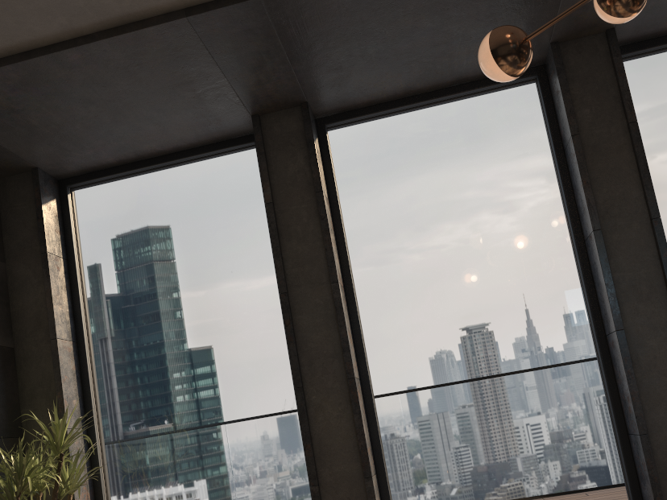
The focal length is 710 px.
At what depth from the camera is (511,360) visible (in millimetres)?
4426

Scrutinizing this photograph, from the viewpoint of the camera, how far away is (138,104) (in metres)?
4.37

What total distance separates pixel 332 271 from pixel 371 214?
58 centimetres

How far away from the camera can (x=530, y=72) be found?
15.7ft

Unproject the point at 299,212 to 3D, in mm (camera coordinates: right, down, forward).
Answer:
(-219, -232, 4591)

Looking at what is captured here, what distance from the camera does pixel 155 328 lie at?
15.9 ft

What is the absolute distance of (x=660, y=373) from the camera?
158 inches

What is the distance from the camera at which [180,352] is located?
479cm

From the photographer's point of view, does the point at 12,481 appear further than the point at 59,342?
No

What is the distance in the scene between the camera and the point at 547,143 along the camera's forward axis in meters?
4.71

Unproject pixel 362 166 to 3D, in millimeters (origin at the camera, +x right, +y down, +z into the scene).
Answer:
(196, -555, 4879)

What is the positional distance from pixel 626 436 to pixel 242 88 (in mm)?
3107

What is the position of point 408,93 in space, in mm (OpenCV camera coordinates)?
(497, -1023, 4869)

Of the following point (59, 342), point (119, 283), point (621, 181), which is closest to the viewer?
point (621, 181)

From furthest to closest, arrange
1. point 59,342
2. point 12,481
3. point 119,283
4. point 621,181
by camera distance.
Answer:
point 119,283 > point 59,342 > point 621,181 > point 12,481

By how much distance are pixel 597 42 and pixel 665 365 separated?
1995mm

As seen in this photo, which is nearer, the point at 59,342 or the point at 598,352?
the point at 598,352

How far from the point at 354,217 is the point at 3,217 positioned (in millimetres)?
2423

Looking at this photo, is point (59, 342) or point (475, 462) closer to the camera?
point (475, 462)

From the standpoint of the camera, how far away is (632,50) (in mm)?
4717

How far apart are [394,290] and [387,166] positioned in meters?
0.84

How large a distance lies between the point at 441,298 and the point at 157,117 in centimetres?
213

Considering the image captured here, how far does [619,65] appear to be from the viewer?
14.6 feet
